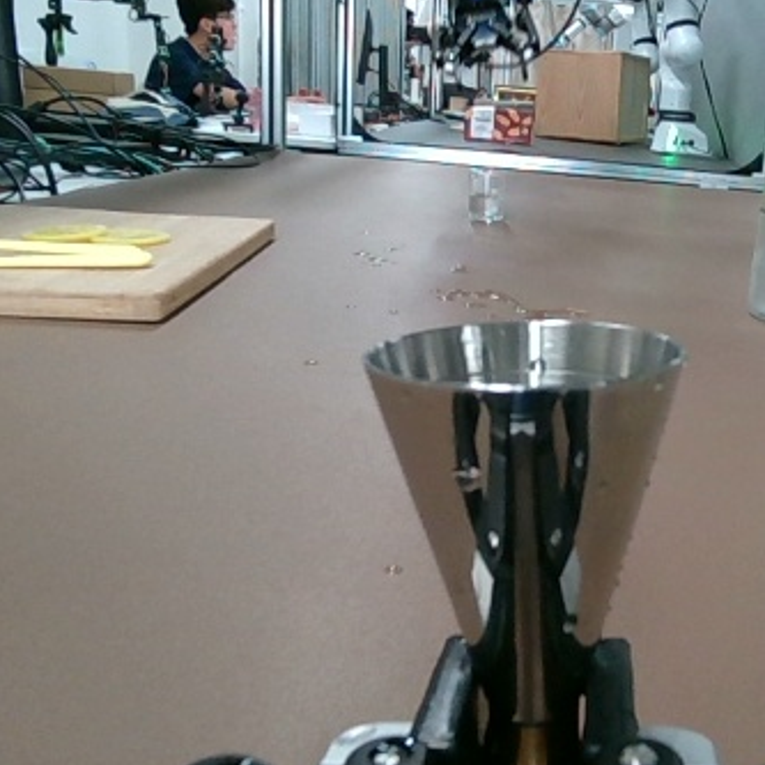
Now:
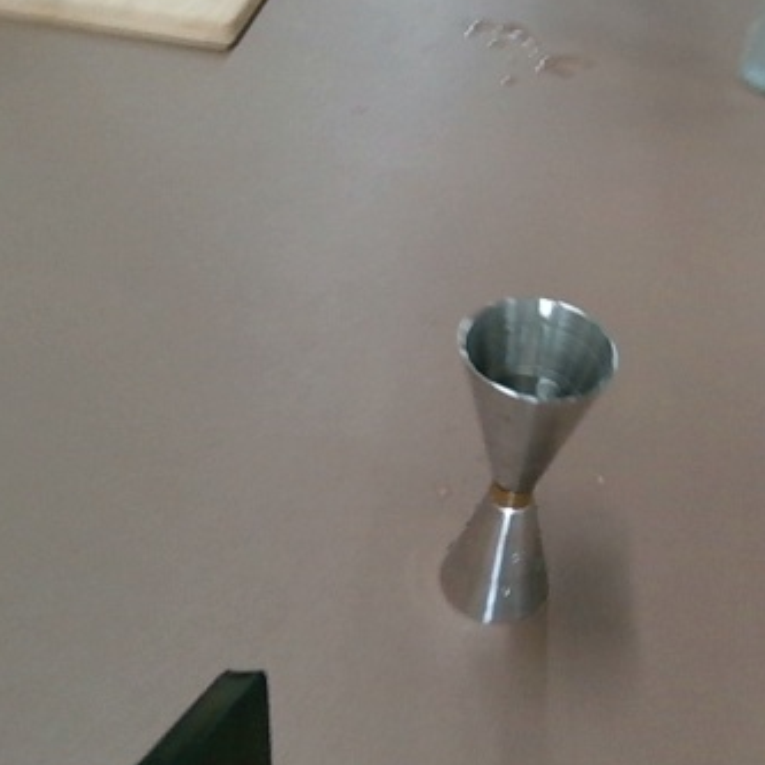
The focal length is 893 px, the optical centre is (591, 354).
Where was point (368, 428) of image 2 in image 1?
[277, 727]
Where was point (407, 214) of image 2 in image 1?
[363, 450]
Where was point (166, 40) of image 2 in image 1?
[83, 319]
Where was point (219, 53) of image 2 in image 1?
[147, 325]
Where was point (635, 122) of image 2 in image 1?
hidden
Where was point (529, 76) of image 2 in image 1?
hidden
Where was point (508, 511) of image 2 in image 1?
out of view
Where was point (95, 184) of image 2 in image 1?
out of view
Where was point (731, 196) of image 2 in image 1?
out of view
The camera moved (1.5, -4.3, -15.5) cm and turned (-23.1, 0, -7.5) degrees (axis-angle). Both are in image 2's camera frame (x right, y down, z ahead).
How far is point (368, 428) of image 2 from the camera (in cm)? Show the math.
In image 1: (277, 727)
Lens distortion: small
Without the rotation = (277, 727) rotated by (23.1, 0, 7.5) degrees = (279, 308)
Disparity in y = 308 - 428 = -120 px
Pixels from centre = 308 - 354 = -46 px
Depth = (focal length * move down - pixels from centre * move ahead) / disparity = (893 * (-4.3) - (-46) * (-15.5)) / (-120) = (-3839.9 - 713) / (-120) = -4552.9 / (-120) = 37.9 cm
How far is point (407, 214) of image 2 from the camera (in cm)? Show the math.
In image 1: (363, 450)
Lens distortion: small
Without the rotation = (363, 450) rotated by (23.1, 0, 7.5) degrees = (366, 50)
Disparity in y = 50 - 214 = -164 px
Pixels from centre = 50 - 354 = -304 px
Depth = (focal length * move down - pixels from centre * move ahead) / disparity = (893 * (-4.3) - (-304) * (-15.5)) / (-164) = (-3839.9 - 4712) / (-164) = -8551.9 / (-164) = 52.1 cm
